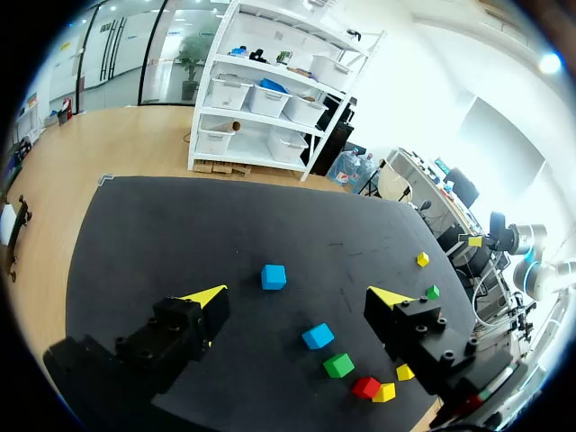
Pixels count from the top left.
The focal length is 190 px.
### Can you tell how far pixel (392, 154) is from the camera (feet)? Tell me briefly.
Close to 8.9 feet.

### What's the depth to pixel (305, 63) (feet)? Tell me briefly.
Pixel (305, 63) sits about 4.0 feet away.

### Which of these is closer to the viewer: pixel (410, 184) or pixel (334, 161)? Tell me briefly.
Pixel (334, 161) is in front.

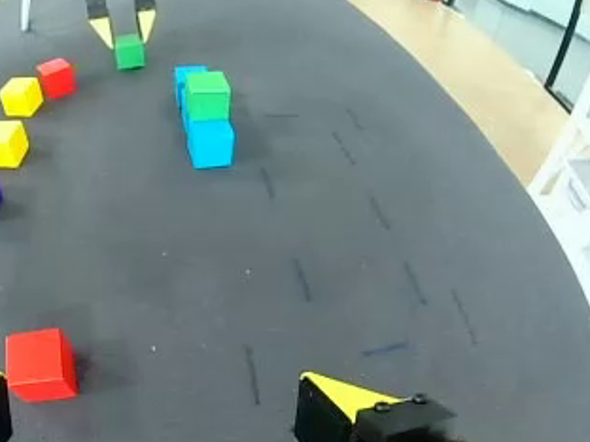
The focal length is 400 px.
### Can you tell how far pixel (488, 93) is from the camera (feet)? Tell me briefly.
Close to 8.0 feet.

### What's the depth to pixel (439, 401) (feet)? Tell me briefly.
Pixel (439, 401) sits about 0.7 feet away.

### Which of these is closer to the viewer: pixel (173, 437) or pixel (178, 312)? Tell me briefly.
Pixel (173, 437) is in front.

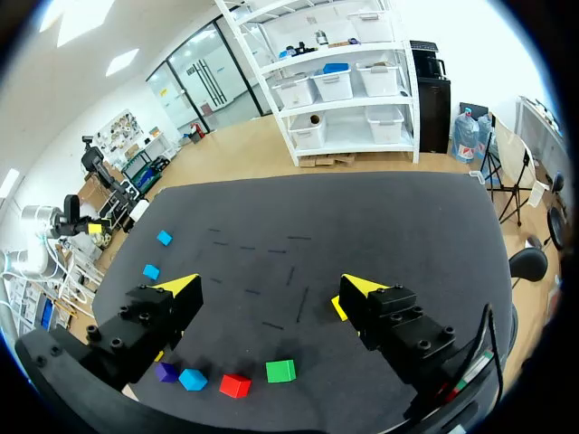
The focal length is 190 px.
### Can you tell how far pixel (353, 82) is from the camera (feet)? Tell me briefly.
Close to 4.2 feet.

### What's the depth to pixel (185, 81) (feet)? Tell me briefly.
Pixel (185, 81) sits about 10.5 feet away.

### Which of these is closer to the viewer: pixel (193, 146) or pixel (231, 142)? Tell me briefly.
Pixel (231, 142) is in front.

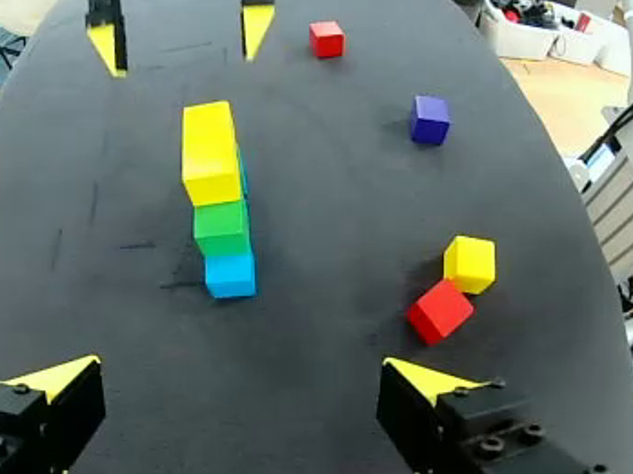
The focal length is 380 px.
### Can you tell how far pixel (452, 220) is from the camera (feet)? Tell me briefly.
Close to 1.0 feet.

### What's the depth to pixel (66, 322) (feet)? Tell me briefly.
Pixel (66, 322) sits about 0.8 feet away.

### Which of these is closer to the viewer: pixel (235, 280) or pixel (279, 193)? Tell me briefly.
Pixel (235, 280) is in front.

